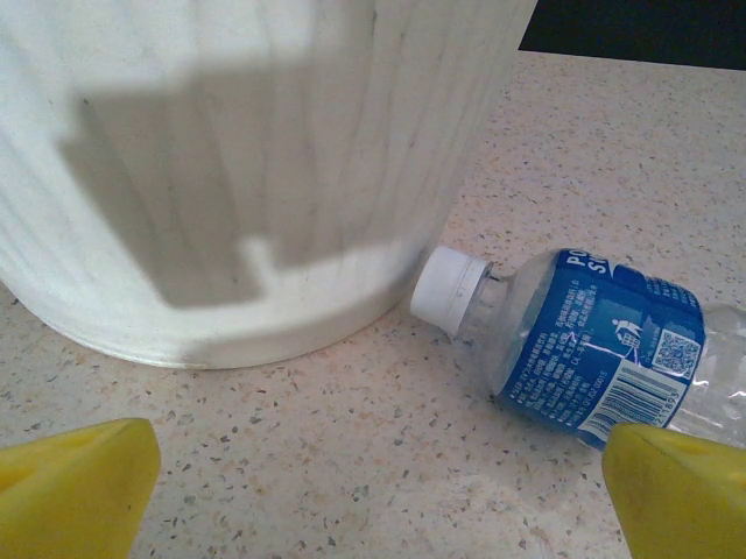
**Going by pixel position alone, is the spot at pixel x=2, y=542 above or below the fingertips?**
Below

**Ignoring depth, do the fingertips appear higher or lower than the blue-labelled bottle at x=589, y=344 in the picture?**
Lower

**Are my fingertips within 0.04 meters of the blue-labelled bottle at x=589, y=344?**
Nope

